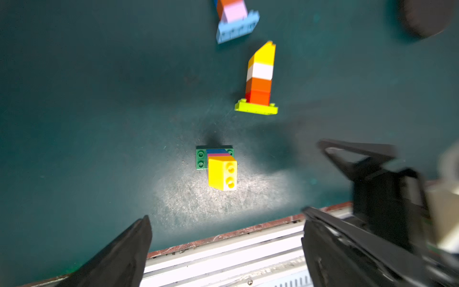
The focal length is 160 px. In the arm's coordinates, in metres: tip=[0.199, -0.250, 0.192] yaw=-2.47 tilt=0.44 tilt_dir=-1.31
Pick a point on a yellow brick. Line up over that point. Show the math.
Yellow brick: pixel (222, 165)
Spot straight below the gripper: (211, 177)
Error right in the image ≈ 0.012 m
Error up in the image ≈ 0.016 m
Image right, in the arm's axes = (cos(yaw), sin(yaw)) = (cos(-2.47), sin(-2.47)) = (-0.783, -0.622)
Image up, in the arm's axes = (-sin(yaw), cos(yaw)) = (0.622, -0.783)
Move = error right × image right + error up × image up = 0.012 × (-0.783, -0.622) + 0.016 × (0.622, -0.783) = (0.001, -0.020) m
Goal = tip + move = (0.199, -0.250) + (0.001, -0.020) = (0.200, -0.270) m
Distance to move = √(0.001² + (-0.020)²) = 0.02002 m
Lined up to begin with (within 0.02 m)? 0.02002 ≥ 0.02, so no
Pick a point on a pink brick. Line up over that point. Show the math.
Pink brick: pixel (235, 11)
Spot straight below the gripper: (211, 177)
Error right in the image ≈ 0.040 m
Error up in the image ≈ 0.215 m
Image right, in the arm's axes = (cos(yaw), sin(yaw)) = (cos(-2.47), sin(-2.47)) = (-0.783, -0.622)
Image up, in the arm's axes = (-sin(yaw), cos(yaw)) = (0.622, -0.783)
Move = error right × image right + error up × image up = 0.040 × (-0.783, -0.622) + 0.215 × (0.622, -0.783) = (0.102, -0.193) m
Goal = tip + move = (0.199, -0.250) + (0.102, -0.193) = (0.301, -0.443) m
Distance to move = √(0.102² + (-0.193)²) = 0.218 m
Lined up to begin with (within 0.02 m)? 0.218 ≥ 0.02, so no
